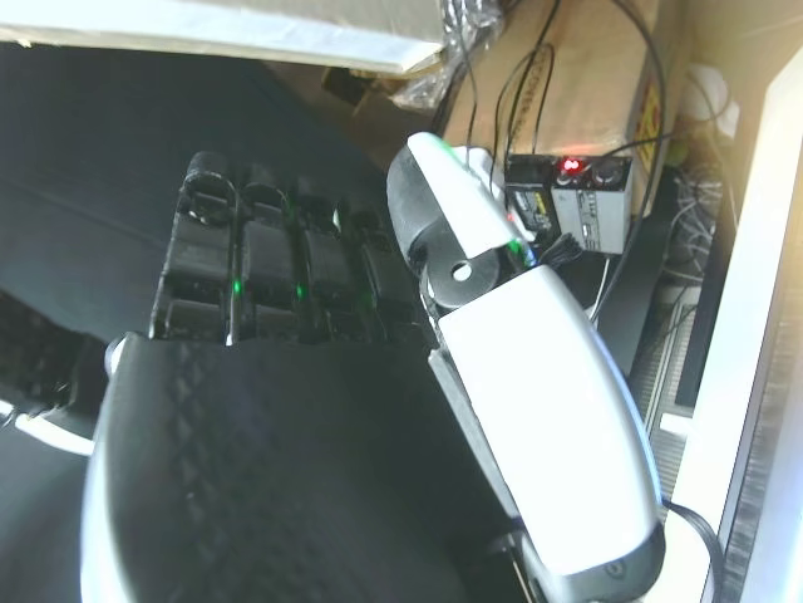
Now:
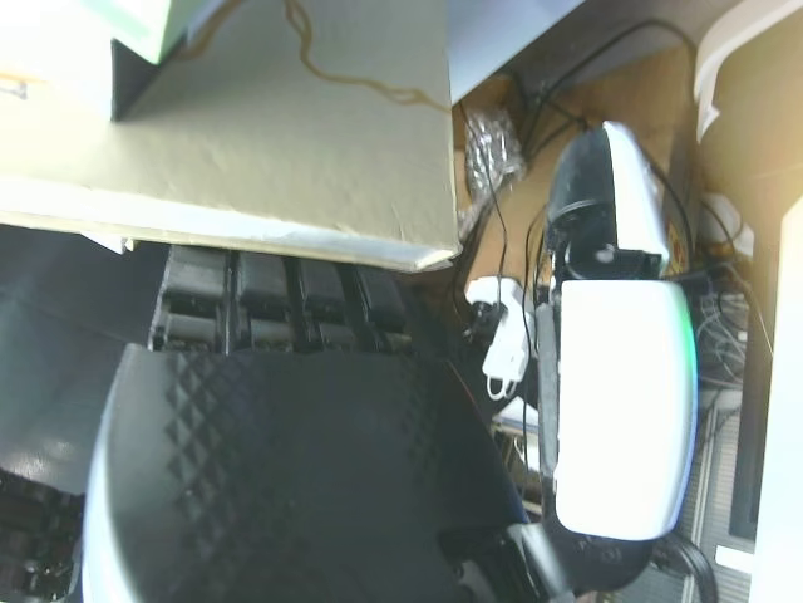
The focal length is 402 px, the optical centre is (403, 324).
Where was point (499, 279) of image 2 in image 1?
[468, 149]
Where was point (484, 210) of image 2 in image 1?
[457, 72]
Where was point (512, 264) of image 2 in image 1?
[482, 132]
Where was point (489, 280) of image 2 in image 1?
[459, 151]
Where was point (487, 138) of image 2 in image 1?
out of view
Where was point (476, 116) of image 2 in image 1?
out of view
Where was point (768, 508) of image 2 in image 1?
[709, 372]
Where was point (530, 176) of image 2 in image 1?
[508, 32]
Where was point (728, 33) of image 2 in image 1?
out of view
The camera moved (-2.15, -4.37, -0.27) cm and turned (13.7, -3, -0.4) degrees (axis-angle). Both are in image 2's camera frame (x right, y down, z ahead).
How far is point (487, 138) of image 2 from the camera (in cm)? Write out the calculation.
Match in image 1: out of view, so can't triangulate
Depth by eye ≈ 70.6 cm
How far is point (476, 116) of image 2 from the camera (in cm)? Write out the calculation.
Match in image 1: out of view, so can't triangulate
Depth by eye ≈ 71.5 cm
